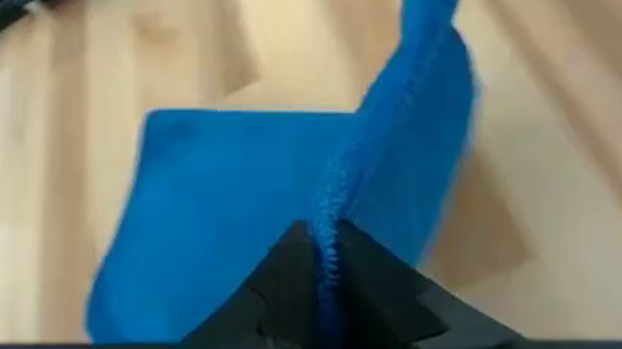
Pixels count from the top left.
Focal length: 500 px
What is the Euclidean distance between point x=238, y=117 and point x=528, y=48, in cm? Number only.
14.9

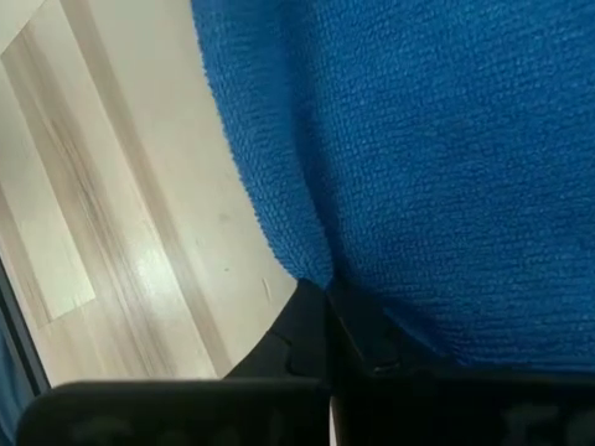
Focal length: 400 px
What is the Euclidean distance between point x=128, y=61 and point x=125, y=131, in cm? Number only.
2.4

